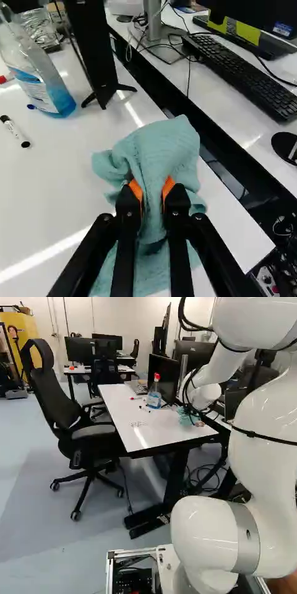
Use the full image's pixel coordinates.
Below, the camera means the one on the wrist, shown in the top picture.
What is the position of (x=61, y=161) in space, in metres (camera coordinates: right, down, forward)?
(-0.177, 0.026, 0.304)

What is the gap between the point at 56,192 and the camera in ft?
0.88

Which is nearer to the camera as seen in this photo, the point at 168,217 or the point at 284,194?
the point at 168,217

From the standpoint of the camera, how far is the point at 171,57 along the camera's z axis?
510mm

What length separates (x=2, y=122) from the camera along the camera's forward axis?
1.189ft

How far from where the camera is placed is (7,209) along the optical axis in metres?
0.25

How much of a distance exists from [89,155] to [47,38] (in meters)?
0.55

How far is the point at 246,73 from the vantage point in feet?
1.39

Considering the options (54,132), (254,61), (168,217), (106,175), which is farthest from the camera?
(254,61)

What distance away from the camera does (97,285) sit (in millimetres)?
141

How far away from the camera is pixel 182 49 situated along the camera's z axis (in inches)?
21.04

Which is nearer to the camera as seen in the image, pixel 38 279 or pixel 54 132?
pixel 38 279

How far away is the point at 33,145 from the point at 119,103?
219 millimetres

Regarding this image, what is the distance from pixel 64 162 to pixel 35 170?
0.05 metres

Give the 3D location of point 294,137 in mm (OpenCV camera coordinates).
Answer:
(336, -25, 329)

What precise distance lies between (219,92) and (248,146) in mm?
184

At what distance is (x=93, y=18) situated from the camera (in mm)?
223
